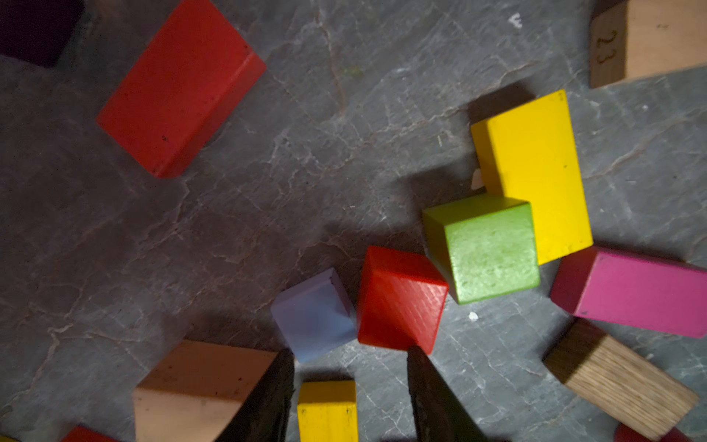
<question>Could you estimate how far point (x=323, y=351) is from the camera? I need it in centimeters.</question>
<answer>about 11.2 cm</answer>
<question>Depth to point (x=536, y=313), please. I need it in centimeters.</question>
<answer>about 12.3 cm</answer>
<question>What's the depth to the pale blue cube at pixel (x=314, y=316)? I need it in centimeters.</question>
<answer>about 10.8 cm</answer>
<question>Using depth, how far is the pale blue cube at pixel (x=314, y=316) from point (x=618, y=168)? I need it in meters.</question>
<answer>about 0.148 m</answer>
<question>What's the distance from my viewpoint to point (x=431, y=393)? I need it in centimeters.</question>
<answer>about 7.1 cm</answer>
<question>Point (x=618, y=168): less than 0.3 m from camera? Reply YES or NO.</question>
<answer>YES</answer>
